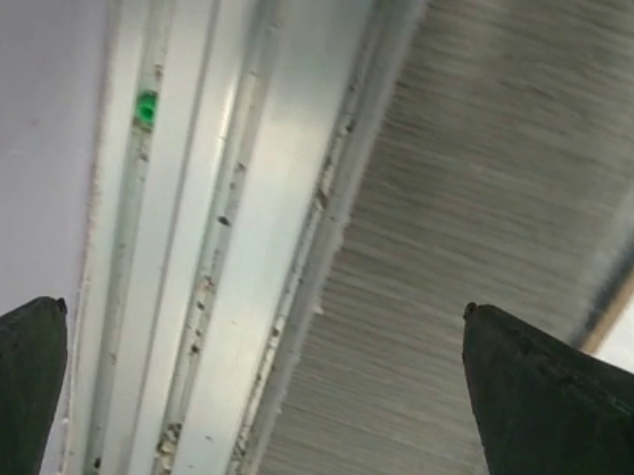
1. Order the surface at (550, 110) and the surface at (181, 344) by distance to the camera: which is closest?
The surface at (550, 110)
2. How far off is the surface at (330, 416) from whoever took this picture, in inches?
9 in
3. between the surface at (192, 170) and the surface at (586, 166) which is further from camera
The surface at (192, 170)
4. In this picture, how far from the camera is the surface at (121, 151), in inches?
9 in
5. Give the depth of the surface at (193, 450) relative to the camera. [inches]
10 in
